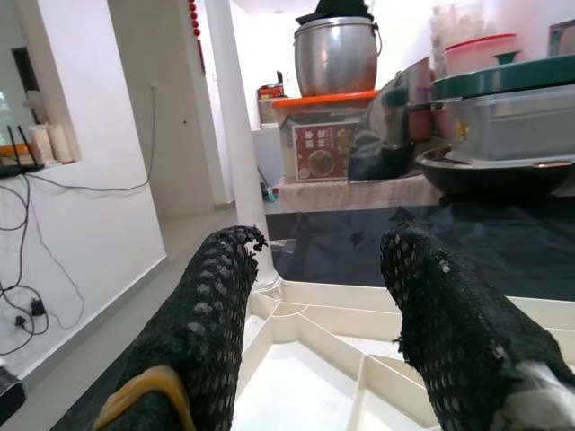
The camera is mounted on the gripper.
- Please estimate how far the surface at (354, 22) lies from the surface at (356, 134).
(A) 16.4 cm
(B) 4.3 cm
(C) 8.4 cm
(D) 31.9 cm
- (D) 31.9 cm
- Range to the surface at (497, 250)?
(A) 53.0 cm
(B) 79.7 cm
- (A) 53.0 cm
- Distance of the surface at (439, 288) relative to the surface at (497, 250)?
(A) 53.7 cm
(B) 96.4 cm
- (A) 53.7 cm
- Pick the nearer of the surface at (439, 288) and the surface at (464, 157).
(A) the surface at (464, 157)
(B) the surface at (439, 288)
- (B) the surface at (439, 288)
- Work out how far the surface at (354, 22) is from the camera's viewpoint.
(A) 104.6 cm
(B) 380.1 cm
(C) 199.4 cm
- (A) 104.6 cm
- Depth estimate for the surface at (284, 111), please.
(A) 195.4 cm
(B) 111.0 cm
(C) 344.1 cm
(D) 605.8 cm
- (B) 111.0 cm
